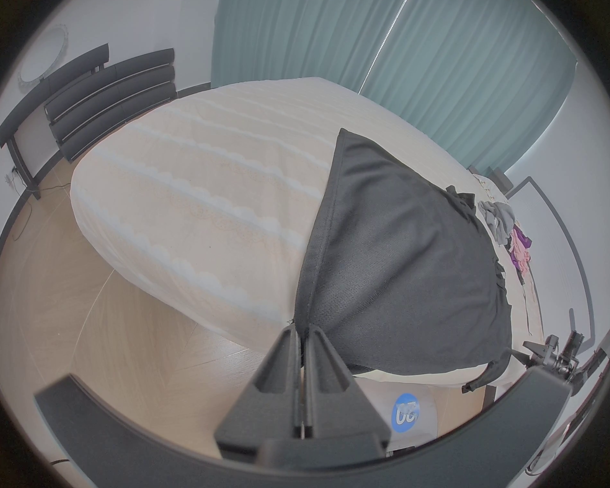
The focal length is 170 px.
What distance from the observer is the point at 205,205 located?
0.515 ft

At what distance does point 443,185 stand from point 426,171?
83 mm

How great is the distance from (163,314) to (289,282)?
1.747 ft

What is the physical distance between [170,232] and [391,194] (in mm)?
295

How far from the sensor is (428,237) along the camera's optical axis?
0.723 feet

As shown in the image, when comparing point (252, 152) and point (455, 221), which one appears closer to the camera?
point (252, 152)

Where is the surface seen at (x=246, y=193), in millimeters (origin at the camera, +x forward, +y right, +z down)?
(179, -67, -58)

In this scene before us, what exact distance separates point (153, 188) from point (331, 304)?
0.23 m

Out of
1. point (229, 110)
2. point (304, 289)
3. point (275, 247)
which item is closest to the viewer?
point (304, 289)

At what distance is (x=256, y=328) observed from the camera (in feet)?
0.45

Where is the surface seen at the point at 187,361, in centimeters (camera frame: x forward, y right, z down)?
(36.4, -34.4, 34.6)

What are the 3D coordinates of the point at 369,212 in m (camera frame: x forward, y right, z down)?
(0.207, 0.083, -0.040)

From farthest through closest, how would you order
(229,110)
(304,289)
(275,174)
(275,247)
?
(229,110) → (275,174) → (275,247) → (304,289)

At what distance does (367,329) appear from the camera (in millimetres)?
134

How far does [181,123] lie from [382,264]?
1.267ft

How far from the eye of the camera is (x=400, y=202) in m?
0.24

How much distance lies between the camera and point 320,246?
160 millimetres

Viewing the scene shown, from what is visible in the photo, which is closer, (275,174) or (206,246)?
(206,246)

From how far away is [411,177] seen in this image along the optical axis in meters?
0.31

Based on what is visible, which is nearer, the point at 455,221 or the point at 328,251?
the point at 328,251

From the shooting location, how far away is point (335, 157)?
26.9cm

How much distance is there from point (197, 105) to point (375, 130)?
507 millimetres

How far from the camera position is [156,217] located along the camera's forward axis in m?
0.14
